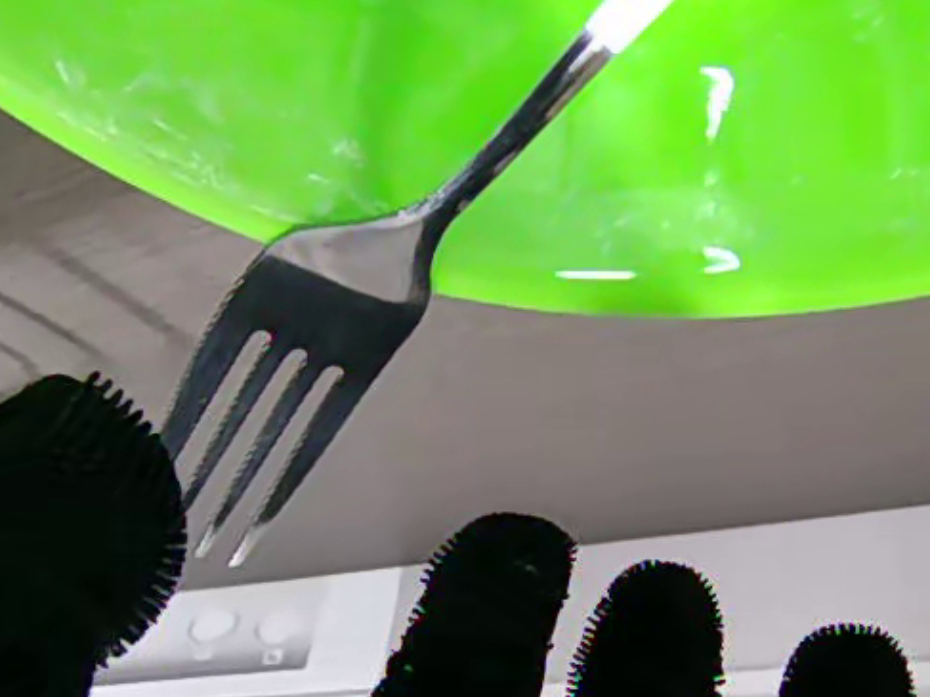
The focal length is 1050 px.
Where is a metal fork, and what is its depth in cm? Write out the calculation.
Location: (337, 283)
Endpoints: (302, 229), (422, 316)
Span in pixels = √((422 - 302)² + (316 - 229)²) = 148 px
Actual span ≈ 2.1 cm
Distance from the camera = focal length · actual span / span in pixels = 1050 · 2.1 / 148 = 14.9 cm
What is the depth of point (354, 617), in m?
0.456
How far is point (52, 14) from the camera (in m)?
0.109
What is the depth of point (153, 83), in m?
0.118
